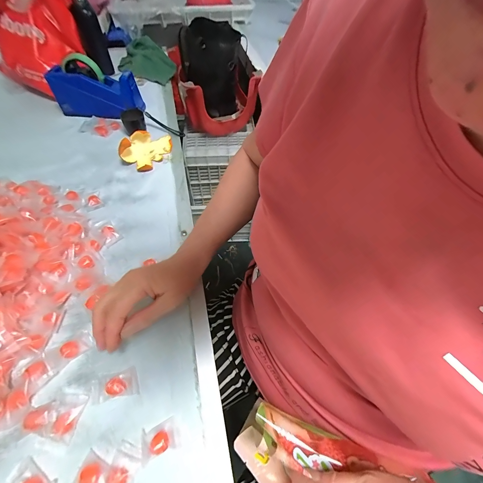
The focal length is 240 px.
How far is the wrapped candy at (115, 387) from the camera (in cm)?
29.8
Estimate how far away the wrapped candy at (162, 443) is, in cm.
27.1
